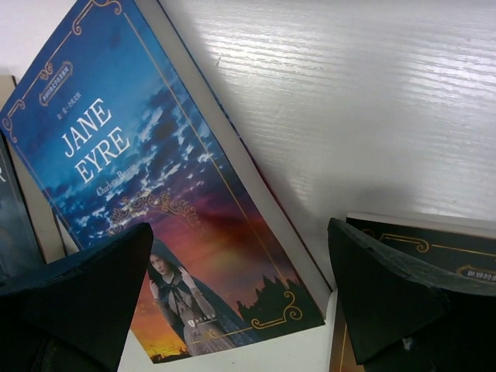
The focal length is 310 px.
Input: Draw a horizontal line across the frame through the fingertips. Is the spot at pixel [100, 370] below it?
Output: Yes
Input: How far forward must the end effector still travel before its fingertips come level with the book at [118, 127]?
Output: 5 cm
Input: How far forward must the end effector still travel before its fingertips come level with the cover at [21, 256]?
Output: 4 cm
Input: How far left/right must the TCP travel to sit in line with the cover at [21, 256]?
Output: 18 cm to the left
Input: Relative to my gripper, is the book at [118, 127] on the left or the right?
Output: Left
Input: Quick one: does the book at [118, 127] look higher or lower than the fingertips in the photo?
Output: Higher
